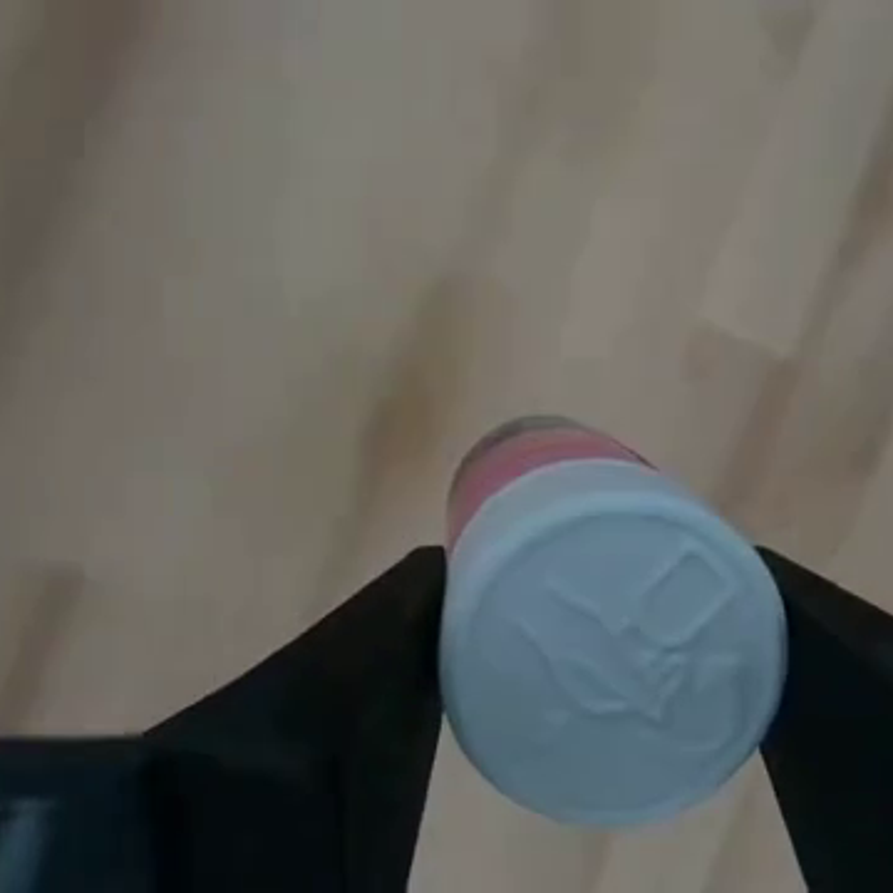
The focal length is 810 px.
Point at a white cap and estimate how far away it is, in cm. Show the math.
Position in the image: (611, 648)
Opposite edges: (442, 642), (785, 642)
Span in pixels = 785 - 442 = 343 px
Physical span ≈ 3.7 cm
Distance from the camera = focal length × physical span / span in pixels = 810 × 3.7 / 343 = 8.7 cm
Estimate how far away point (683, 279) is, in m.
0.289
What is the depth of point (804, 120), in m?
0.293
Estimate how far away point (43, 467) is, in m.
0.249
